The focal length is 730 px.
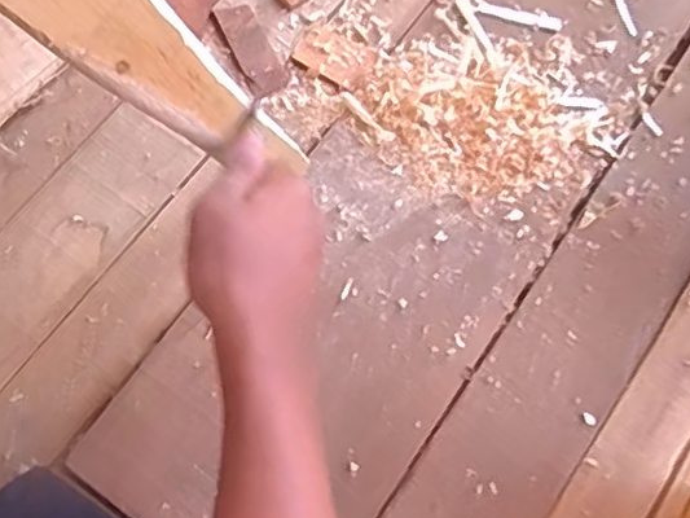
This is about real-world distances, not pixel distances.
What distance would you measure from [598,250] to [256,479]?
1.286 feet

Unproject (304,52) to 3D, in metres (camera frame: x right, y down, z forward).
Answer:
(-0.036, -0.179, 0.633)

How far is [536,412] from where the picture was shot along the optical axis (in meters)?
0.575

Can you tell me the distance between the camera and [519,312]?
0.598m

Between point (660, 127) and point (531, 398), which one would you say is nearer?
point (531, 398)

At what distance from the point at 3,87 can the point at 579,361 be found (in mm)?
488

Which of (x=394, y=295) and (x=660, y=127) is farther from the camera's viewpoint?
(x=660, y=127)

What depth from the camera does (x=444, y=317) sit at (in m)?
0.584

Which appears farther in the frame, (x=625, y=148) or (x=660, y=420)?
(x=625, y=148)

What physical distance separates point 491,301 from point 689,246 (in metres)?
0.166

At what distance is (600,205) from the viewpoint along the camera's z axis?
0.636m

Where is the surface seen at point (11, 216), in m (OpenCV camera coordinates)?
(-0.262, -0.033, 0.539)

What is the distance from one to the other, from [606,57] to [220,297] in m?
0.475

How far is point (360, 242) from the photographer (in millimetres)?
588

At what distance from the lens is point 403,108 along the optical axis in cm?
62.0

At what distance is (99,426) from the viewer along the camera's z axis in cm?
50.5

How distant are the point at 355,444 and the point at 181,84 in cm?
30.5

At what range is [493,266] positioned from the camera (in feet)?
1.983

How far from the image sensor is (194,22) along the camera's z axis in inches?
24.29

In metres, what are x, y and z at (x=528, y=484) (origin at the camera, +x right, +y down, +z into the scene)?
(0.124, 0.158, 0.562)

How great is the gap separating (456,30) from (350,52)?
0.314 feet
